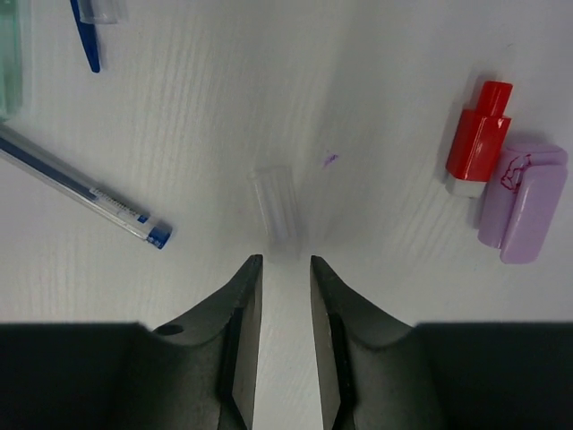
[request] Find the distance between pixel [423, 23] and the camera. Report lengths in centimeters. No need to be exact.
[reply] 11 cm
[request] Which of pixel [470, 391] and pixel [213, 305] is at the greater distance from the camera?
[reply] pixel [213, 305]
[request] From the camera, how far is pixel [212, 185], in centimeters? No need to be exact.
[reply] 14 cm
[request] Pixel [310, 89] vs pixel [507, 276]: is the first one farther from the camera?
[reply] no
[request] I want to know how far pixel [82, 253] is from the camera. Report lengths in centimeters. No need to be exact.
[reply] 16 cm
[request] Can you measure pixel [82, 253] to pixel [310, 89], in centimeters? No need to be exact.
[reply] 13 cm
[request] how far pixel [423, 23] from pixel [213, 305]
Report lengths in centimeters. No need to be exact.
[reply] 11 cm
